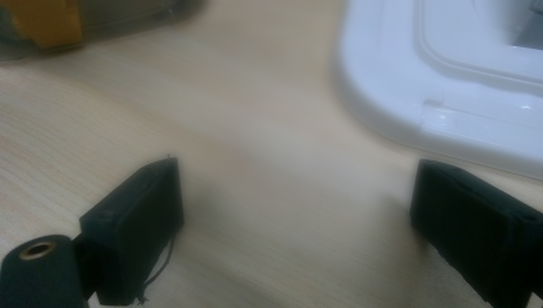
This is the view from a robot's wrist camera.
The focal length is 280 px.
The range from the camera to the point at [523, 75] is 0.117 meters.
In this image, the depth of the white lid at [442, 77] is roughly 0.123 meters.
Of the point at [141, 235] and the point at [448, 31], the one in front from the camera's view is the point at [141, 235].
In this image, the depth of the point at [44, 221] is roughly 0.101 meters.
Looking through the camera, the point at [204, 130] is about 0.119 meters away.
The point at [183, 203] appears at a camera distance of 0.103 meters.
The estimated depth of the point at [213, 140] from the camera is 0.117 meters.
